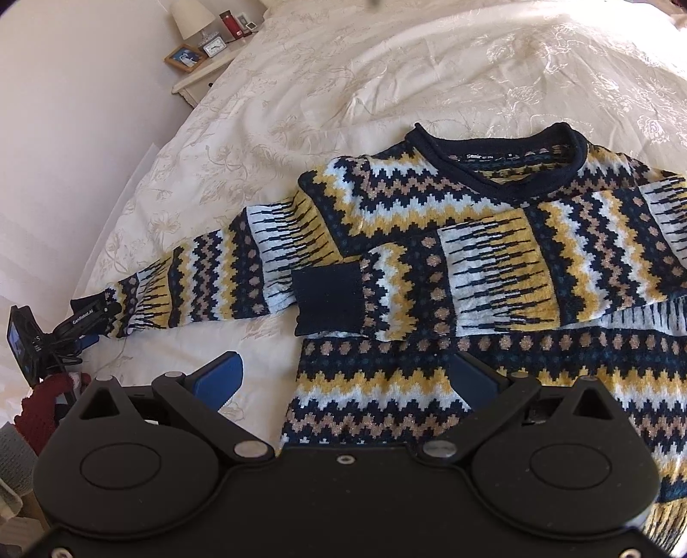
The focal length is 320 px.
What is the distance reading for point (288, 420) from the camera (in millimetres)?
253

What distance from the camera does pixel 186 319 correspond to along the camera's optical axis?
348 mm

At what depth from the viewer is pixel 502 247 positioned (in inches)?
10.21

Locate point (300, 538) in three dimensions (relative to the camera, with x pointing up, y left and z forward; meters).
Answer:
(-0.038, 0.007, 0.036)

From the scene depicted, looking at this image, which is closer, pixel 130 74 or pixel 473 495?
pixel 473 495

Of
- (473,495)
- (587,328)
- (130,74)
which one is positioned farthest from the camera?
(130,74)

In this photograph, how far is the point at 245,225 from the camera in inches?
13.90

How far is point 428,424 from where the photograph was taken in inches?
8.59

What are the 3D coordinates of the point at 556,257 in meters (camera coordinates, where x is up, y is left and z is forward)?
(0.023, -0.180, 0.235)

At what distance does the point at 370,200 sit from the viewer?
316mm

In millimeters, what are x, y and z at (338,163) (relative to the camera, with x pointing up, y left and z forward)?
(128, 12, 324)

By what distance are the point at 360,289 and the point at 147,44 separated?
1.74 meters

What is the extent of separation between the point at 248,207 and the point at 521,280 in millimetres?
297

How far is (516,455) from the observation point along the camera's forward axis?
0.05m

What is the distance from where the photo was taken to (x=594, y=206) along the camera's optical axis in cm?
23.4

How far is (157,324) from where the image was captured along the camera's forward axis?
1.181 feet

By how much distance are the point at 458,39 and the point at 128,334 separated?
74.3cm

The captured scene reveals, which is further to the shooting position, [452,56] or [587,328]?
[452,56]

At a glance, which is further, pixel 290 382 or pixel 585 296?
pixel 290 382

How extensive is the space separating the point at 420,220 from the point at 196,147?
47.3cm

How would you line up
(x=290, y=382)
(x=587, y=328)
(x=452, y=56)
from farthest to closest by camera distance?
(x=452, y=56) → (x=290, y=382) → (x=587, y=328)

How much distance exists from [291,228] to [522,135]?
28.8 centimetres

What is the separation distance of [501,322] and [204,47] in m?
1.73
